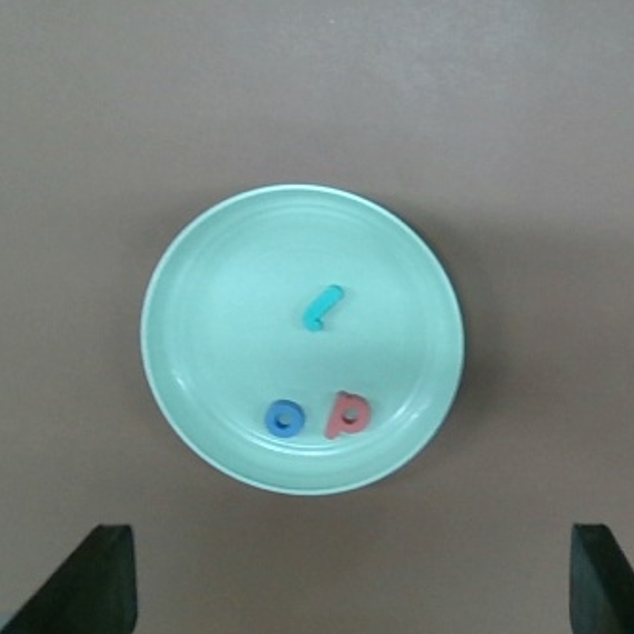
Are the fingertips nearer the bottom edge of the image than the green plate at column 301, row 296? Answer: Yes.
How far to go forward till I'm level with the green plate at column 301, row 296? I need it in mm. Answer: The green plate at column 301, row 296: 307 mm.
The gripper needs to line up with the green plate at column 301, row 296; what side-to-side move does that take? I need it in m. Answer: About 0.054 m to the left.
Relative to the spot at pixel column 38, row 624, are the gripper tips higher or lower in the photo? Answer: In the photo, the gripper tips appear higher than the spot at pixel column 38, row 624.
